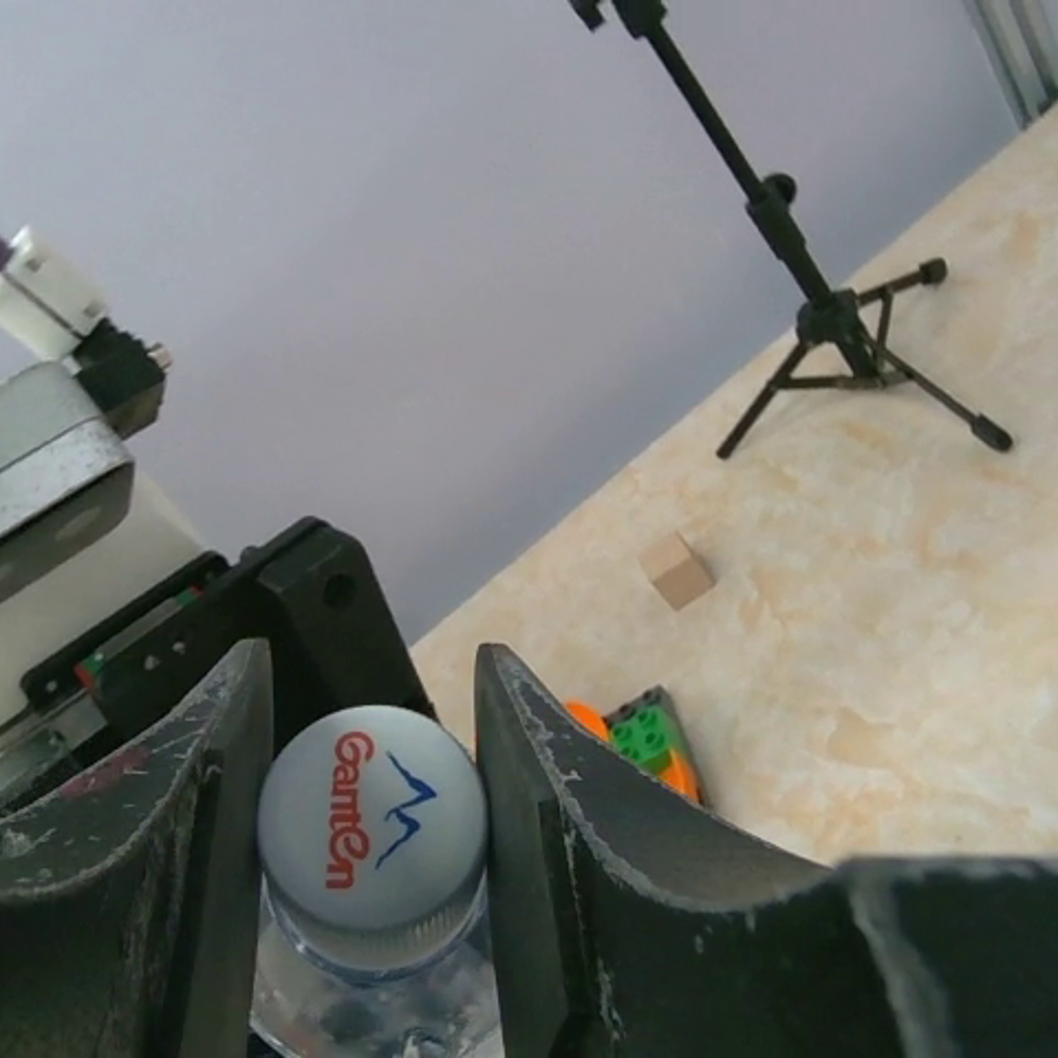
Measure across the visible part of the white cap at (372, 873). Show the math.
True size ≈ 3.2 cm
Edge pixels: (372, 706), (372, 970)
Size in pixels = 970 - 706 = 264 px
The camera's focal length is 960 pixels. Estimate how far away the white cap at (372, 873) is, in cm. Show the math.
Distance from the camera = focal length × true size / size in pixels = 960 × 3.2 / 264 = 11.6 cm
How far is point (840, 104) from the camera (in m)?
0.716
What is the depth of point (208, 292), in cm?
68.4
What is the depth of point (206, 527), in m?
0.758
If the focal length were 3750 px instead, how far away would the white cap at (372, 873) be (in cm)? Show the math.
Distance from the camera = focal length × true size / size in pixels = 3750 × 3.2 / 264 = 45.5 cm
